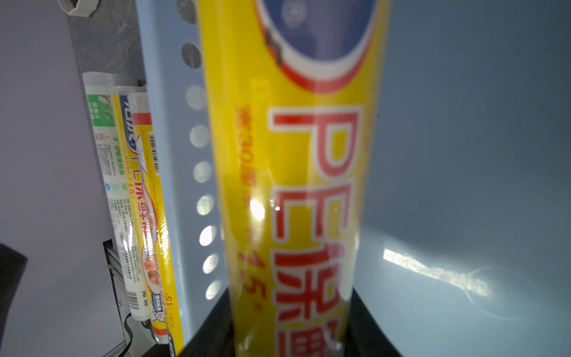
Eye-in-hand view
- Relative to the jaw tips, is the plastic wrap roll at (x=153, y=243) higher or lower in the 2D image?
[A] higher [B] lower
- A
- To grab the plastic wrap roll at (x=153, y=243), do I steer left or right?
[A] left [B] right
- A
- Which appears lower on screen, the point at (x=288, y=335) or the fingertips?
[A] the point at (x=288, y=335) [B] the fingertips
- A
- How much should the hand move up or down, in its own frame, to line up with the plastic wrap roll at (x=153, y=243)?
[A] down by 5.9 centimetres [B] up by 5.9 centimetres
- A
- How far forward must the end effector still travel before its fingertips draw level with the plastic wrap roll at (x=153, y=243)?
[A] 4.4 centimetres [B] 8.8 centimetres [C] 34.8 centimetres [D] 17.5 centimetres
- B
